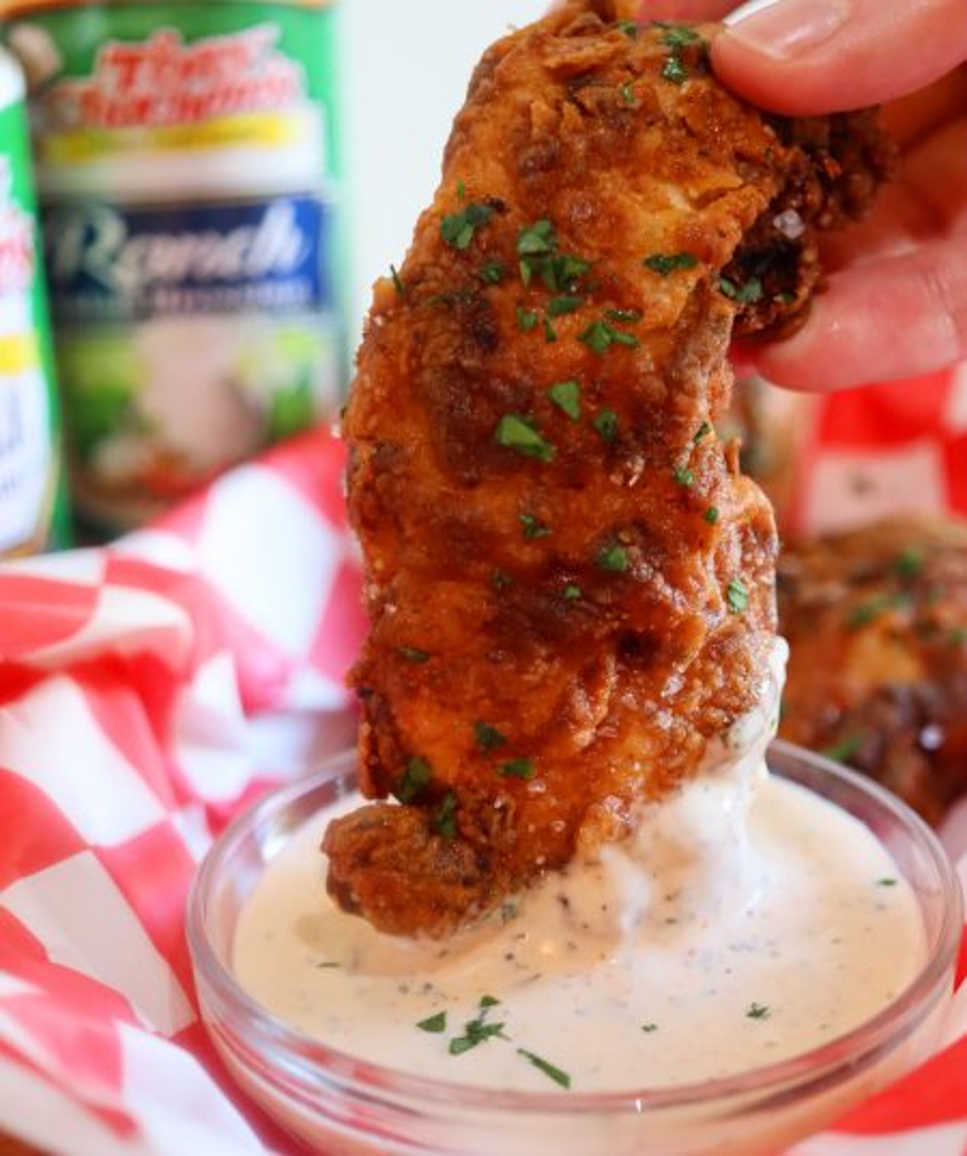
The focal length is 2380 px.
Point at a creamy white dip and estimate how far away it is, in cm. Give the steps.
Position in the image: (615, 948)
Opposite edges: (254, 993), (912, 909)
Span in the image = √((912 - 254)² + (993 - 909)²) = 663 px
Real span ≈ 7.2 cm
Distance from the camera = focal length × real span / span in the image = 2380 × 7.2 / 663 = 25.8 cm
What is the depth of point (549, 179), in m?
0.244
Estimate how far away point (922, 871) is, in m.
0.278
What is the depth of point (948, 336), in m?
0.317
